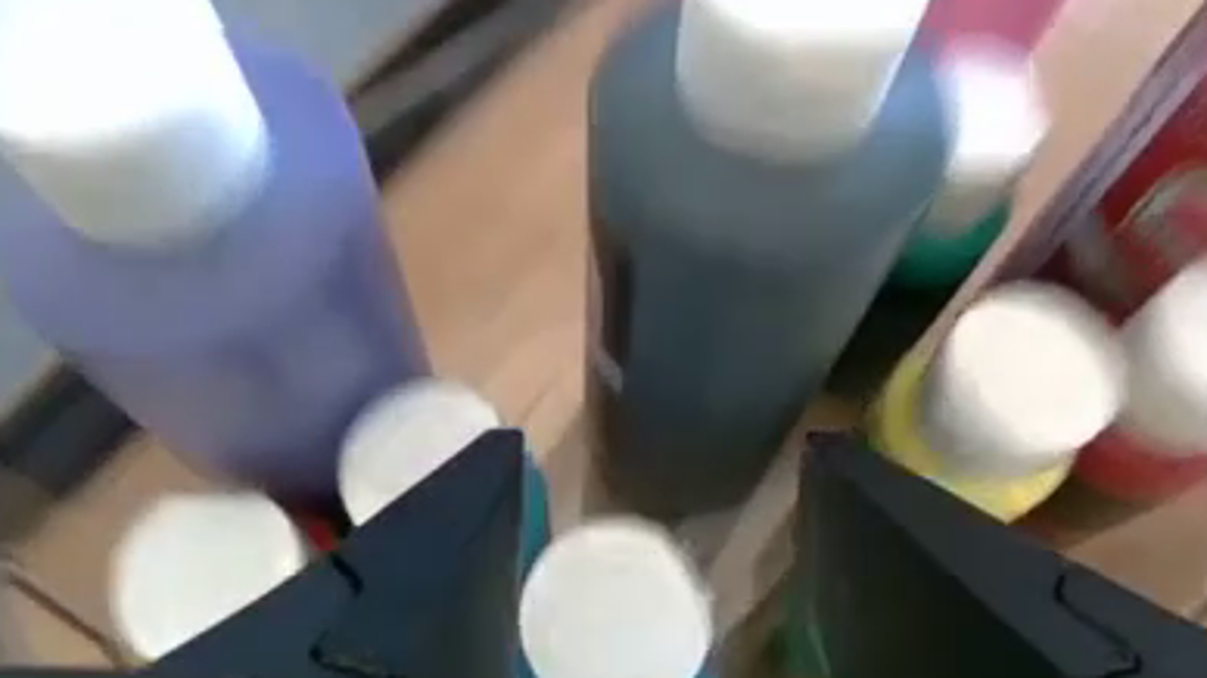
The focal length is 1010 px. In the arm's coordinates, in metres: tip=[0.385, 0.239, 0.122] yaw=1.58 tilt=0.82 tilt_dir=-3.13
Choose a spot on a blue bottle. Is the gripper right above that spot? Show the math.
Blue bottle: pixel (608, 632)
Spot straight below the gripper: (639, 554)
Gap right in the image ≈ -0.004 m
Gap up in the image ≈ -0.011 m
Image right, in the arm's axes = (cos(yaw), sin(yaw)) = (cos(1.58), sin(1.58)) = (-0.009, 1.000)
Image up, in the arm's axes = (-sin(yaw), cos(yaw)) = (-1.000, -0.009)
Move = gap right × image right + gap up × image up = -0.004 × (-0.009, 1.000) + (-0.011) × (-1.000, -0.009) = (0.011, -0.004) m
Goal = tip + move = (0.385, 0.239) + (0.011, -0.004) = (0.396, 0.235) m
Distance to move = √(0.011² + (-0.004)²) = 0.012 m
Lined up (within 0.02 m)? 0.012 < 0.02, so yes
